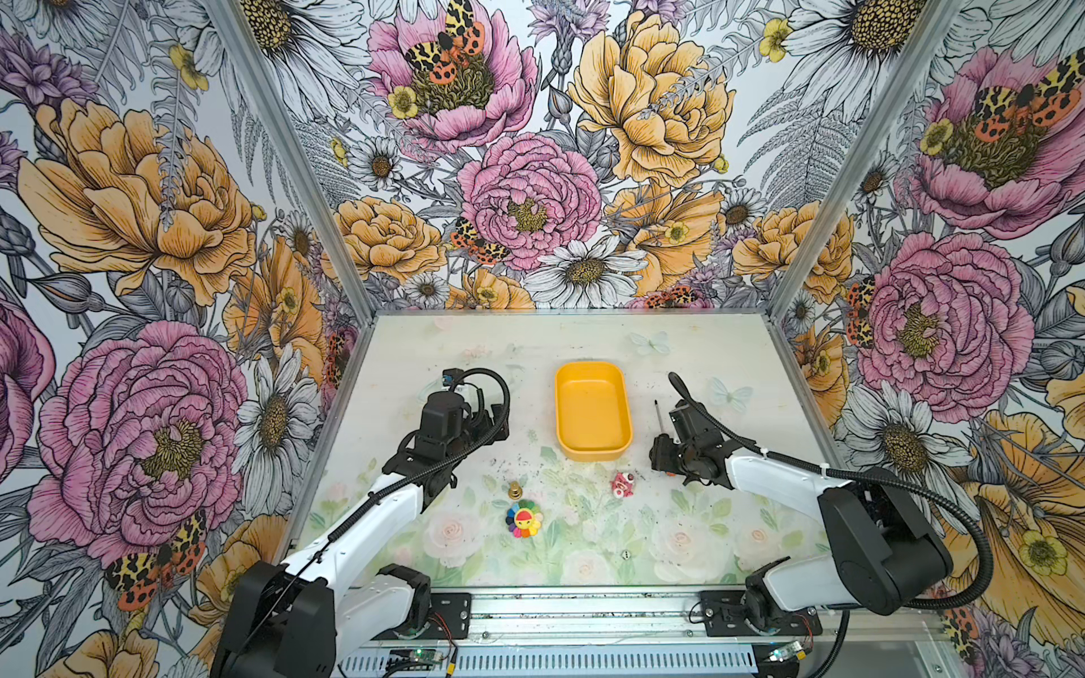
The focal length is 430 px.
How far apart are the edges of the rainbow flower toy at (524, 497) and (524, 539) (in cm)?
7.8
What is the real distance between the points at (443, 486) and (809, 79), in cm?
99.3
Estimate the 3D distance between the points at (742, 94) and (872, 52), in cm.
22.7
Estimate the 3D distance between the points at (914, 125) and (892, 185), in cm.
10.7
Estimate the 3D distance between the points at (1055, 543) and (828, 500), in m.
0.414
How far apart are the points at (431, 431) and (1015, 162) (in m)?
0.948
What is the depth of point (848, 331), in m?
0.984
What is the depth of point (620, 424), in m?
1.003
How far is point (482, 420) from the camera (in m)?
0.718
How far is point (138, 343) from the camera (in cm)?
58.2
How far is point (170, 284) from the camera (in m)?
0.634
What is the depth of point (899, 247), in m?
0.838
